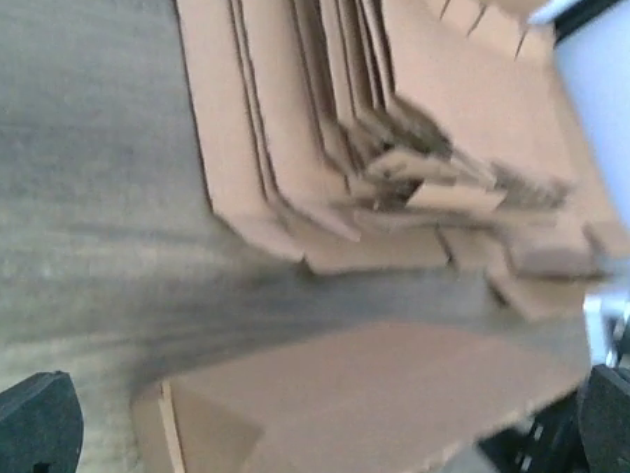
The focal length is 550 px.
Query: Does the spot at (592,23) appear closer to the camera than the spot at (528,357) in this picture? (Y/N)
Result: N.
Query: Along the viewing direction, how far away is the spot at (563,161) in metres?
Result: I'd estimate 0.657 m.
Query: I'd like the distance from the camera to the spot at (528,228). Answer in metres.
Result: The depth is 0.639 m.
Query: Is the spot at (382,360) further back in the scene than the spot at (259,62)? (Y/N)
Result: N.
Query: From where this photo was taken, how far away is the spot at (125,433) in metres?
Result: I'd estimate 0.318 m.
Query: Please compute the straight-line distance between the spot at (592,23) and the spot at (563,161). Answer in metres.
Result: About 0.276 m.
